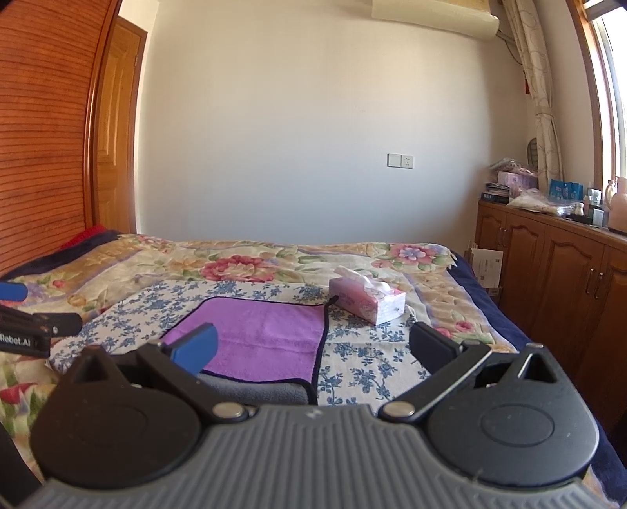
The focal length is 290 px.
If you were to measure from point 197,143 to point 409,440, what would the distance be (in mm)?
2179

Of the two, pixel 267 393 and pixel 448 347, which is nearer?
pixel 448 347

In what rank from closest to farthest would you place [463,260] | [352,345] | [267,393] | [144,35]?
1. [267,393]
2. [352,345]
3. [463,260]
4. [144,35]

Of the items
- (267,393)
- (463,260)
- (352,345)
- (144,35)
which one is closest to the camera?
(267,393)

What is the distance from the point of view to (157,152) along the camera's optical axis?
1.889 metres

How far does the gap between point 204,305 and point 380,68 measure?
1.844 meters

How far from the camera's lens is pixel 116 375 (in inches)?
2.35

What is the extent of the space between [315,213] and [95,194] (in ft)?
4.447

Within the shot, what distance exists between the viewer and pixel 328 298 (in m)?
0.687

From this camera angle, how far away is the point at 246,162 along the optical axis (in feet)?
6.152

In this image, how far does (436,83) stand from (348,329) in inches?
73.46

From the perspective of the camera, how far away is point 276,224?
6.479ft

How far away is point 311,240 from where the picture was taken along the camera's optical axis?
6.507ft

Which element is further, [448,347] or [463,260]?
[463,260]

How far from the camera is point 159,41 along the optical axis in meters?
1.627

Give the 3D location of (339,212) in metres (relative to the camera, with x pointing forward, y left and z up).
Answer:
(1.919, -0.161, 0.293)

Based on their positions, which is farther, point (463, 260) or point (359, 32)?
point (359, 32)

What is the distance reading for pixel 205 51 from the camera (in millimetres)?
1651

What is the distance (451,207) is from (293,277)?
142.8 centimetres

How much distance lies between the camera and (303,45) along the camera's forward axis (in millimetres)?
1615

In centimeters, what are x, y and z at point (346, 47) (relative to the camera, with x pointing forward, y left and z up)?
(159.9, -21.3, 142.8)

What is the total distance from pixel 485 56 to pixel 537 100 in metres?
0.590

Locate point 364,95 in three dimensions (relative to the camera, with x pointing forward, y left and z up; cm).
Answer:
(169.1, -32.5, 106.7)
